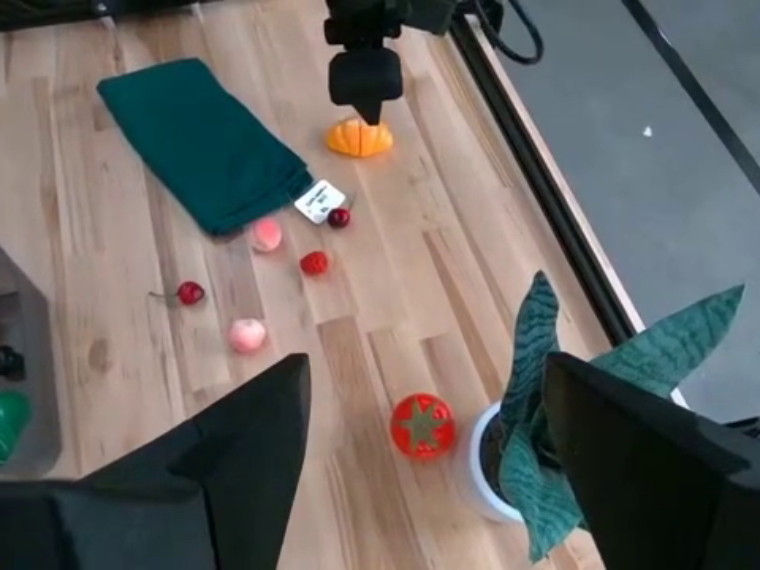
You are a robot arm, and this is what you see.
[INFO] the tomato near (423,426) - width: 5.3 cm
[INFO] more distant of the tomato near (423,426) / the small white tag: the small white tag
